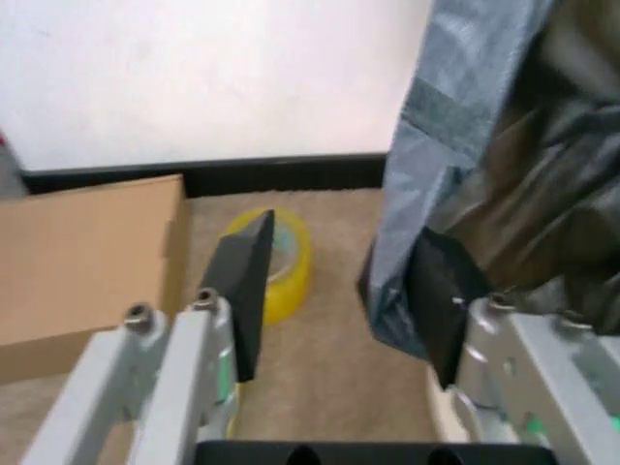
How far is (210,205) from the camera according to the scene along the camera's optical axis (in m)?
0.471

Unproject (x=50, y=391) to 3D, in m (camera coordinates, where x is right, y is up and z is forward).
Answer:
(-0.282, -0.128, 0.338)

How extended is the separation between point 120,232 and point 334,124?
30.0 cm

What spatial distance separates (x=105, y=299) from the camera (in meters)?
0.337

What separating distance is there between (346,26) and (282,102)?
0.356 ft

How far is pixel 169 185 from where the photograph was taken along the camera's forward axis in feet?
1.396

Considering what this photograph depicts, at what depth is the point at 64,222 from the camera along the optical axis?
393mm

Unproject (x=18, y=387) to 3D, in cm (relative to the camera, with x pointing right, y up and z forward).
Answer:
(-31.6, -12.5, 33.7)

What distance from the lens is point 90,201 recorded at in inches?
16.12

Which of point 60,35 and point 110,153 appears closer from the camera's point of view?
point 60,35

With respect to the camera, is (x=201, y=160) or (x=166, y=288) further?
(x=201, y=160)

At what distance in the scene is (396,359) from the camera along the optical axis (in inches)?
14.28

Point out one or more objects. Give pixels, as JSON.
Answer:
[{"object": "bag", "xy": [504, 173]}]

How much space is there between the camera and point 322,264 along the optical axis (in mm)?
419

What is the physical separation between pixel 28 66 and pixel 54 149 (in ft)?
0.303

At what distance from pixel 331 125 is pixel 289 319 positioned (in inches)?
8.33

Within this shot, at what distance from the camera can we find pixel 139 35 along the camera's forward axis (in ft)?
1.232
